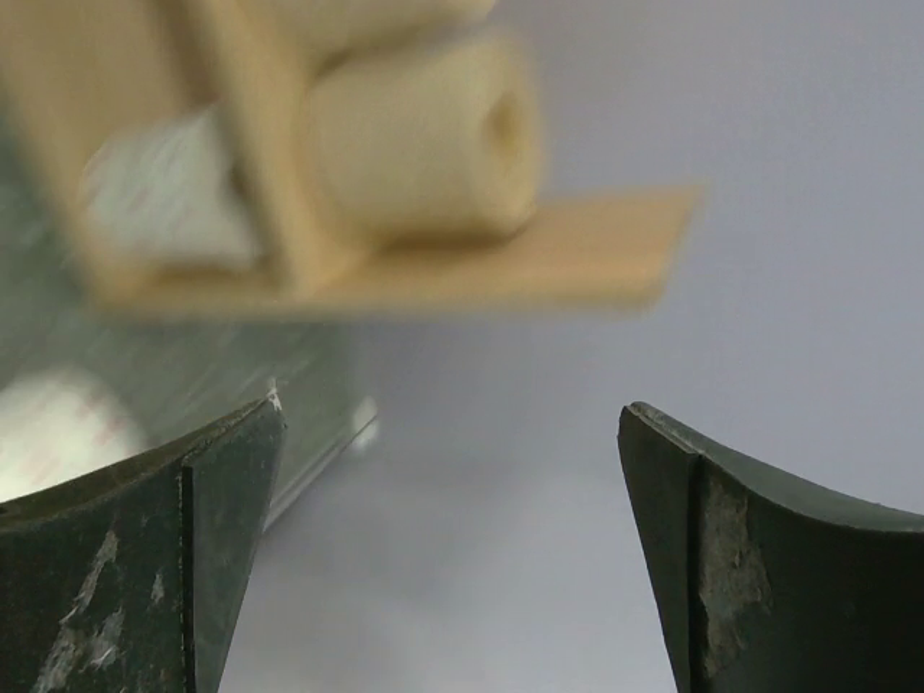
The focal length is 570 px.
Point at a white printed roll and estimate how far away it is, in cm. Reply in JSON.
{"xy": [162, 198], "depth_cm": 39.0}
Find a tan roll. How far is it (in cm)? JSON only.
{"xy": [425, 143], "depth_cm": 30.5}
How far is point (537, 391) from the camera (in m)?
0.699
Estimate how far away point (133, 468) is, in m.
0.093
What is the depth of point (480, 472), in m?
0.747
